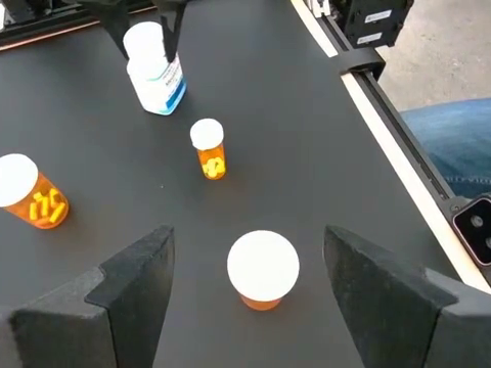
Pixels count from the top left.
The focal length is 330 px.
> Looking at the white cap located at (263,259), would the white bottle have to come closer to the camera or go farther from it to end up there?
closer
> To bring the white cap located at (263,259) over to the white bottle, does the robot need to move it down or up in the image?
up
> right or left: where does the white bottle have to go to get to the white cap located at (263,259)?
right
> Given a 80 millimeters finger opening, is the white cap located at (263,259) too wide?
nope
